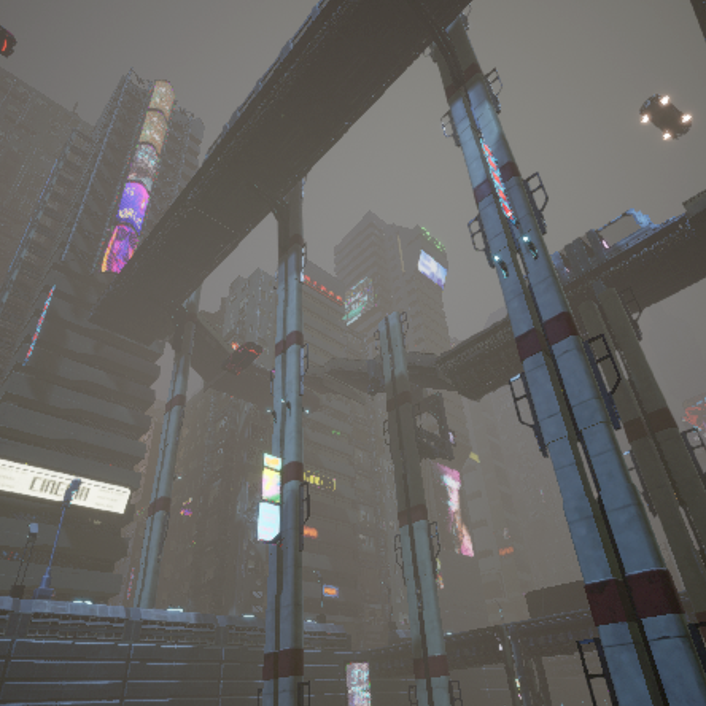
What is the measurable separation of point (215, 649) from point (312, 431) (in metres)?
31.9

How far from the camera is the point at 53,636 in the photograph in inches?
1041

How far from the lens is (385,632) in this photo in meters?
56.1

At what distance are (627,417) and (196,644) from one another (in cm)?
2900

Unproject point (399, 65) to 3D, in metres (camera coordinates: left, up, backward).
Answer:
(-2.95, 17.46, -33.05)

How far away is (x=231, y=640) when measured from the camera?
3307 centimetres

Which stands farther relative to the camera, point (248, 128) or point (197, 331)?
point (197, 331)

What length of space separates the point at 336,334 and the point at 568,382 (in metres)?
59.3

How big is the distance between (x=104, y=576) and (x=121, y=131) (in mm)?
50291

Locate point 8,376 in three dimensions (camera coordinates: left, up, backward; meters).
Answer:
(29.96, -2.25, -45.06)

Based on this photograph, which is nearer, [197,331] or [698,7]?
[698,7]

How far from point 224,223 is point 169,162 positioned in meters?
31.1

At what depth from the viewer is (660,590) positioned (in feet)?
40.9

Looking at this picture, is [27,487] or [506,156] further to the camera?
[27,487]

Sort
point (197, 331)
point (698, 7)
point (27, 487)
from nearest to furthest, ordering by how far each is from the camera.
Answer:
point (698, 7) → point (27, 487) → point (197, 331)

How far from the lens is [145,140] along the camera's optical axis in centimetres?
6929

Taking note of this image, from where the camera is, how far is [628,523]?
13.7 metres

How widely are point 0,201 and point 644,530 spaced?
316 feet

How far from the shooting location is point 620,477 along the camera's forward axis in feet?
47.4

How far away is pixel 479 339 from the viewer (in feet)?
121

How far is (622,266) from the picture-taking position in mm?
31123

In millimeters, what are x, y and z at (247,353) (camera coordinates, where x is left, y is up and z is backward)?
(9132, -294, -44603)

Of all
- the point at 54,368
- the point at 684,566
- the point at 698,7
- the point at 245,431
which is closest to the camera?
the point at 684,566
